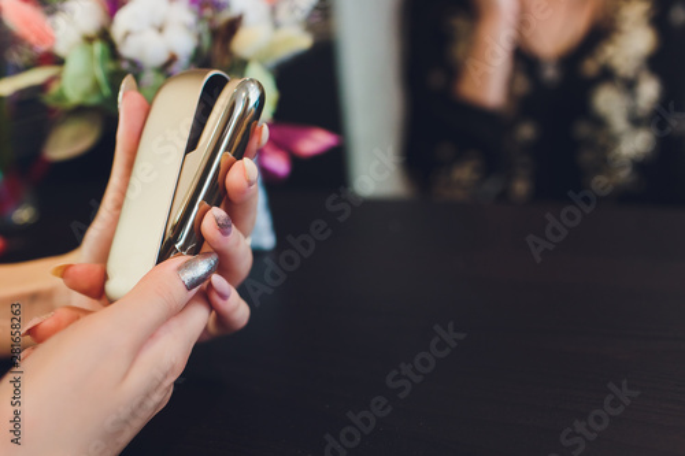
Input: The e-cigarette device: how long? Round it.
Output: The longest measurement of the e-cigarette device is around 11 cm.
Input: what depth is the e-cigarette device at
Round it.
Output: Measured from the camera, the e-cigarette device is 41 cm away.
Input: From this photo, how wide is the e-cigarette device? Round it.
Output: In reality, the e-cigarette device is 4 cm wide.
